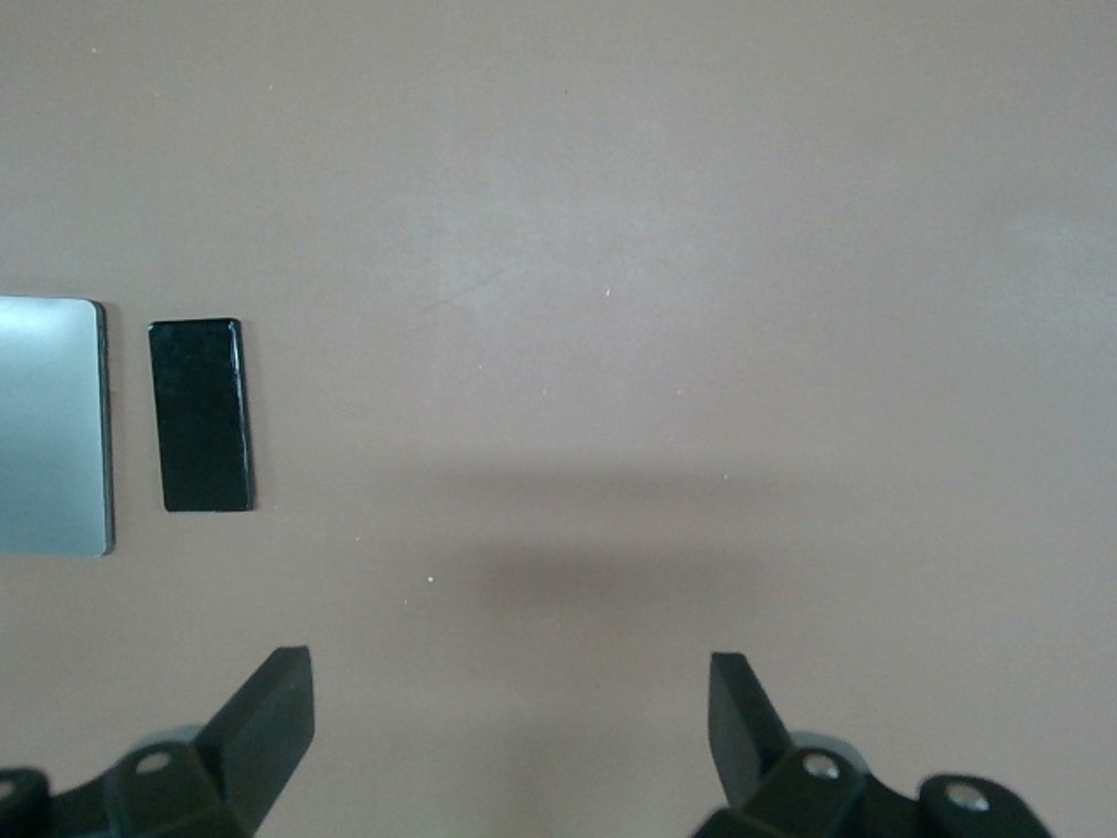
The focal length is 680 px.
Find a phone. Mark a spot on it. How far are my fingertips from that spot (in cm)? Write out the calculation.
Where the fingertips would meet: pixel (518, 667), depth: about 16.4 cm
Phone: pixel (196, 353), depth: about 54.2 cm
Ahead = object depth - fingertip depth = 54.2 - 16.4 = 37.8 cm
Right of the fingertips: about -28.5 cm
Down from the fingertips: about -11.5 cm
Total distance = sqrt(ahead^2 + right^2 + down^2) = sqrt(37.8^2 + (-28.5)^2 + (-11.5)^2) = 48.7 cm
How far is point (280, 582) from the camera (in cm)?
56.9
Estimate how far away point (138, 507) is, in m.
0.564
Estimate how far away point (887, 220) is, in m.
0.530
